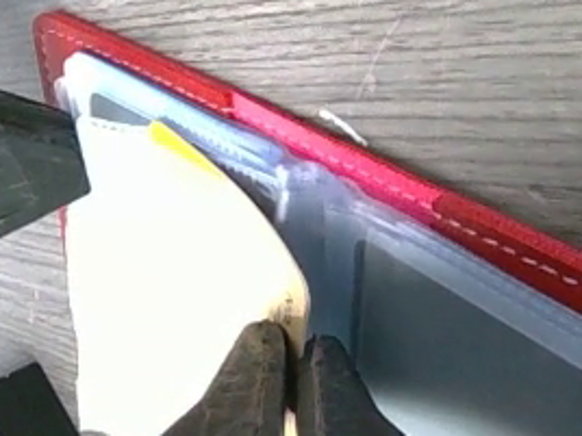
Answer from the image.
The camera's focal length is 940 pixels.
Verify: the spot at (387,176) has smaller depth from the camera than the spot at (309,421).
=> no
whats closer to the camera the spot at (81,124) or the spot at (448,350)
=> the spot at (448,350)
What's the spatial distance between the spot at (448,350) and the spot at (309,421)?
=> 1.4 inches
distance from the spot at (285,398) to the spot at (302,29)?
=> 2.2 inches
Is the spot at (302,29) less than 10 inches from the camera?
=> yes
